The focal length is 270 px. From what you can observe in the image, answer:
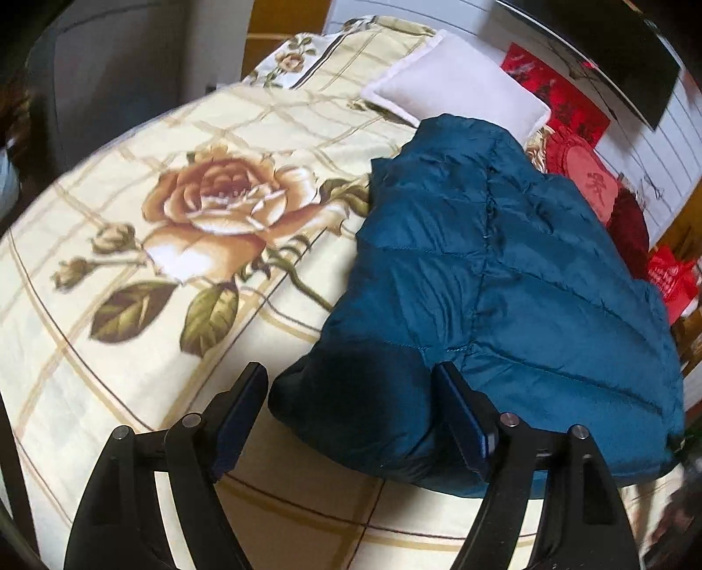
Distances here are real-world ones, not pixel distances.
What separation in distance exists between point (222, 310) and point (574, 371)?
0.204 meters

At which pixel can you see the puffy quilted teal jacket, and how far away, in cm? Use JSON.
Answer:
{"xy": [504, 271], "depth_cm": 14.3}

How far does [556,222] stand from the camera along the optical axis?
6.43 inches

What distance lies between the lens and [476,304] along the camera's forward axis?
13.3cm

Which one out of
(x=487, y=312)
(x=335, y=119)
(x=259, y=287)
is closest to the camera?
(x=487, y=312)

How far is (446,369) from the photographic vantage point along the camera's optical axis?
9.9 cm

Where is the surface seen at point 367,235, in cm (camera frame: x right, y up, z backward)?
(1.0, 3.5, -15.6)

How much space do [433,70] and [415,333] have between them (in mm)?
629

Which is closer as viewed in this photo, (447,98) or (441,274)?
(441,274)

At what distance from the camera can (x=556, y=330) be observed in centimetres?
12.1

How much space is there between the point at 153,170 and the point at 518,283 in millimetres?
337

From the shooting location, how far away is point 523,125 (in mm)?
469

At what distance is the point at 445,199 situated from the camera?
0.171m

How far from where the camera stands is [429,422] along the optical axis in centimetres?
9.4

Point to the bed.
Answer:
(109, 386)

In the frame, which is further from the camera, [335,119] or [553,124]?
[553,124]

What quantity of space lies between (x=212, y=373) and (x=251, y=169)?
0.201 metres

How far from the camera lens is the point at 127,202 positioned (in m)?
0.175

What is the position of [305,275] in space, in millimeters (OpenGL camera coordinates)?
(-31, 13, -179)
